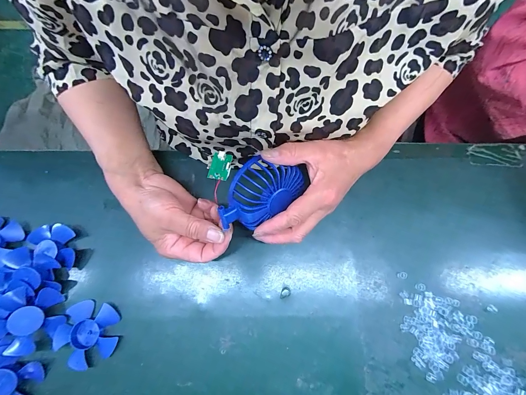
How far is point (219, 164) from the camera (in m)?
0.27
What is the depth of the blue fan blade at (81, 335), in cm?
30.6
